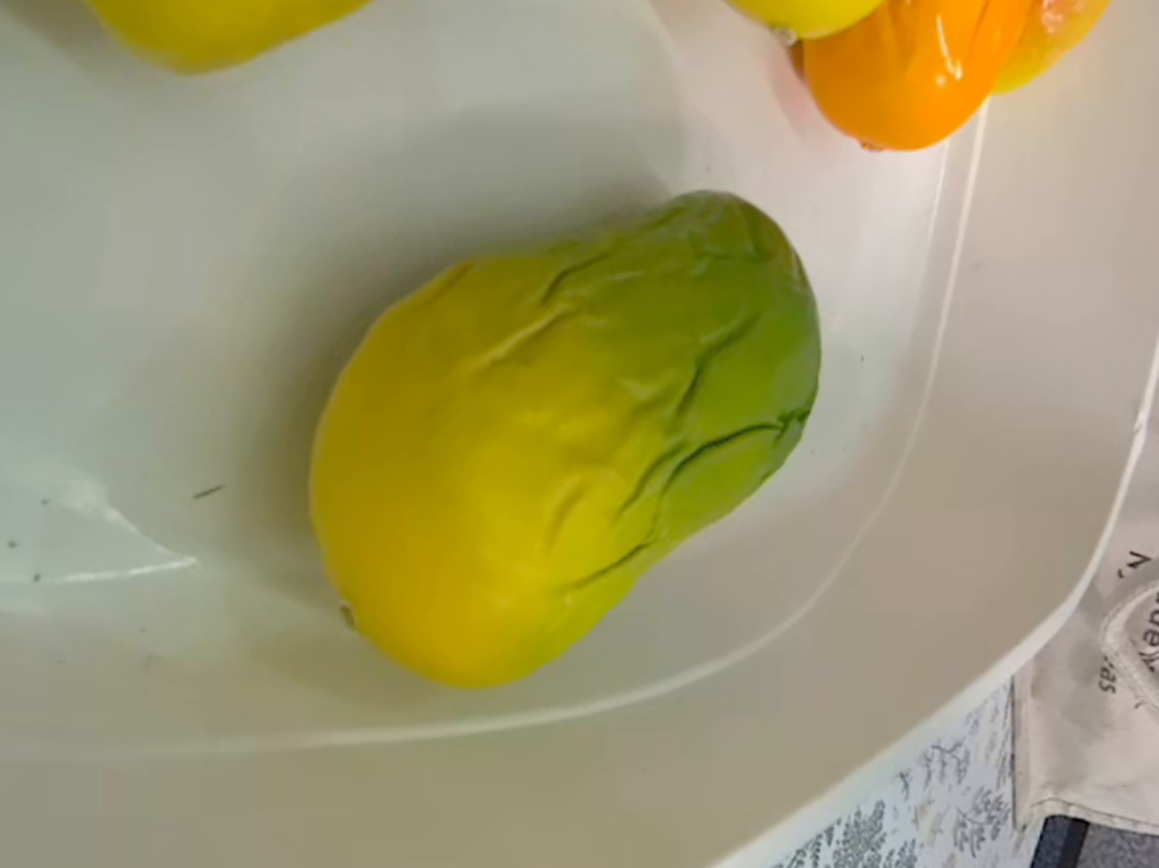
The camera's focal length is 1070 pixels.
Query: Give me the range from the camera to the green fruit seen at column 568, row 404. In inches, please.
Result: Roughly 6.1 in from the viewpoint.
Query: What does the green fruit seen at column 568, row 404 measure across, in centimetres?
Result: About 5.3 cm across.
